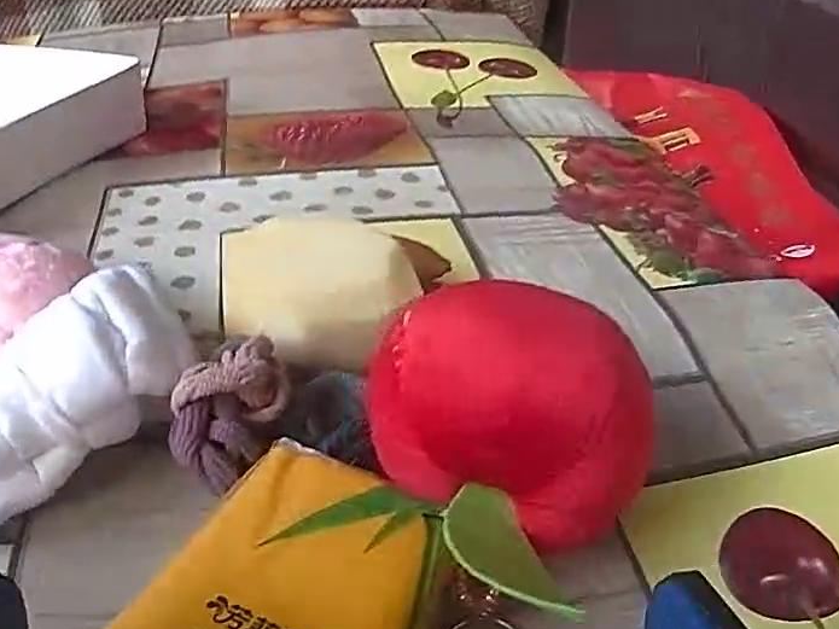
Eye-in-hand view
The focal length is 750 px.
1. Measured from the camera's view, what's the offset of the white cloth at column 52, row 395 from the red plush at column 501, row 384 in left/right, up/down and forward/back? Report lengths in centimetres.
left: 10.2 centimetres, down: 0.4 centimetres, forward: 3.0 centimetres
2. Is the red plush too wide for the jaws at an opening of 3 centimetres?
yep
